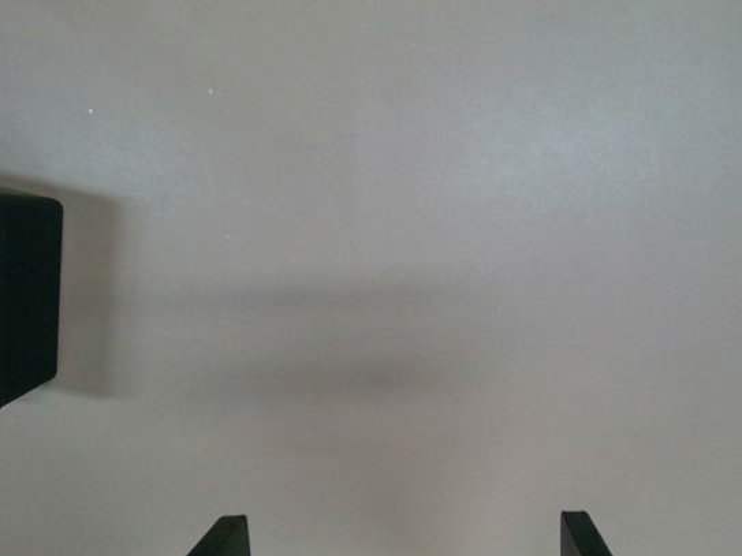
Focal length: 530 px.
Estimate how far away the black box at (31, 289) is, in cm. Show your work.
Actual size ≈ 22.0 cm
Edge pixels: (31, 196), (31, 390)
Size in pixels = 390 − 196 = 194 px
Distance from the camera = focal length × actual size / size in pixels = 530 × 22.0 / 194 = 60.1 cm
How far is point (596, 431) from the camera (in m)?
0.64
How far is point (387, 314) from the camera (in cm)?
62.1
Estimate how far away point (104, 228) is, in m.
0.61
